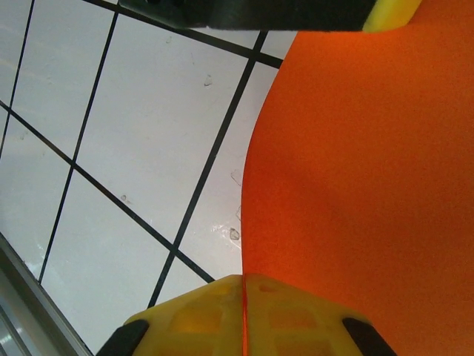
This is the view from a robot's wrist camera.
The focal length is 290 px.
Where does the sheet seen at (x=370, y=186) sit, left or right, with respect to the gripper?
Right
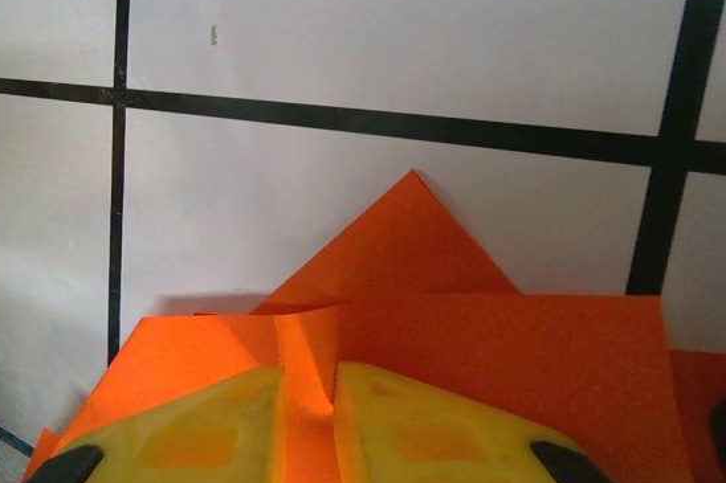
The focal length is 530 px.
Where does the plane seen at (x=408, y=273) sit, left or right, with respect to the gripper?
Right
